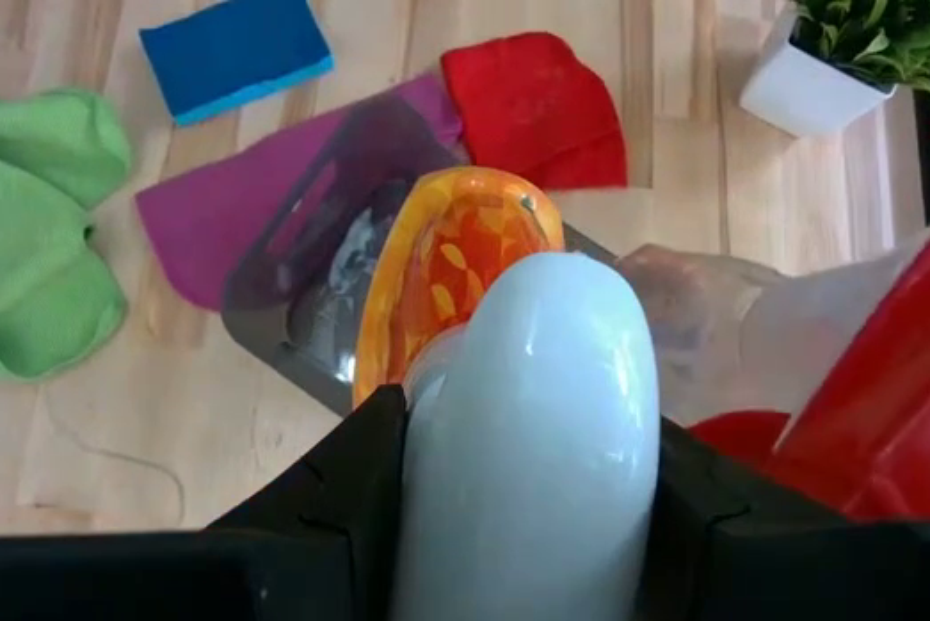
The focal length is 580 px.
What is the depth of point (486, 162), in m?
0.357
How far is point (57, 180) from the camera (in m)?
0.334
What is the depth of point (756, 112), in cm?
38.5
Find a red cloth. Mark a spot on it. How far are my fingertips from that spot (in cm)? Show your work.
Where the fingertips would meet: at (501, 414), depth ≈ 10.9 cm
Red cloth: at (529, 95), depth ≈ 36.9 cm
Forward = object depth − fingertip depth = 36.9 − 10.9 = 26.0 cm
Right of the fingertips ≈ 4.3 cm
Down from the fingertips ≈ -15.9 cm
Straight-line distance = √(forward² + right² + down²) = √(26.0² + 4.3² + (-15.9)²) = 30.8 cm
